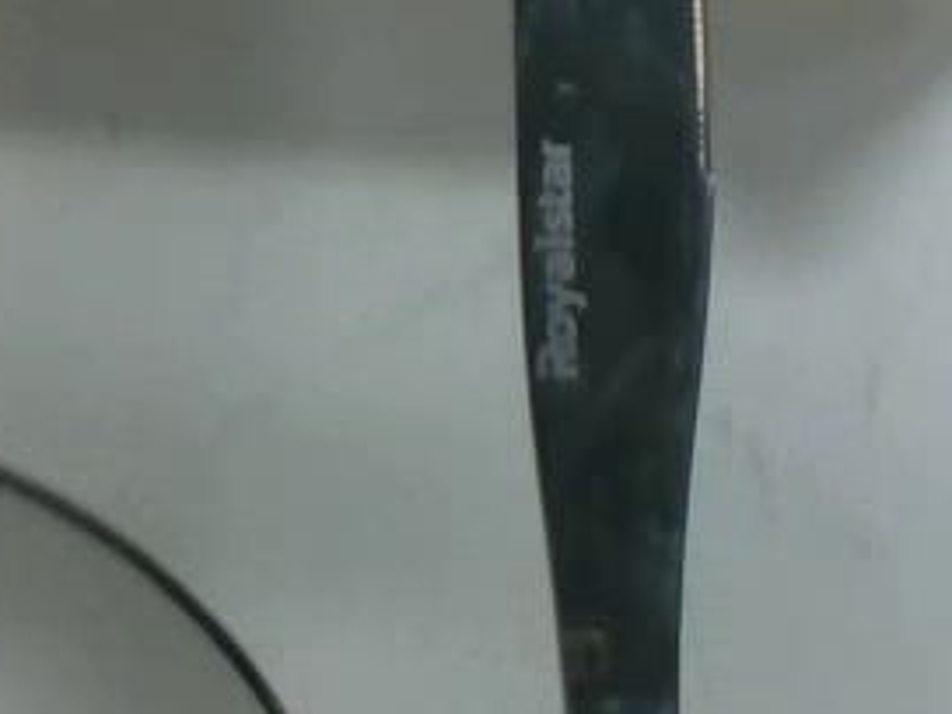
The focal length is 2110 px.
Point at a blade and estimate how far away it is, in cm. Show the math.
Location: (614, 152)
Edge pixels: (524, 244), (709, 239)
Apparent size = √((709 − 524)² + (244 − 239)²) = 185 px
Physical size ≈ 1.5 cm
Depth = focal length × physical size / apparent size = 2110 × 1.5 / 185 = 17.1 cm
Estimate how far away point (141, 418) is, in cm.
33.1
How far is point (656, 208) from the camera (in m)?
0.18
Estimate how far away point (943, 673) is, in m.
0.33
